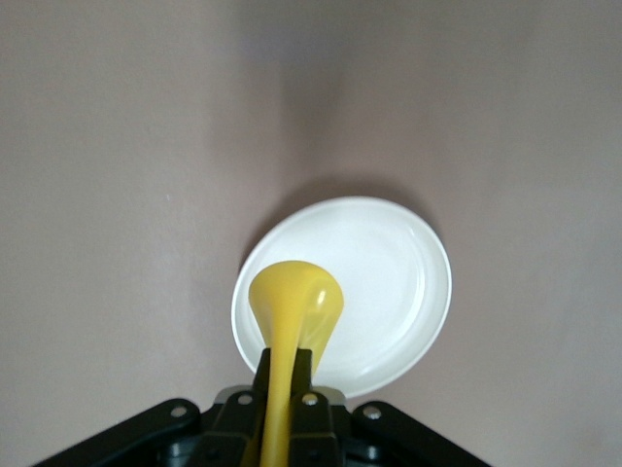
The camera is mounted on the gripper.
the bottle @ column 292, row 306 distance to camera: 6 in
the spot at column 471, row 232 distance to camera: 14 in
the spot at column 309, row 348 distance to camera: 6 in
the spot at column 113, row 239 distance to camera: 11 in
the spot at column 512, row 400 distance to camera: 18 in
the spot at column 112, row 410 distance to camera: 14 in
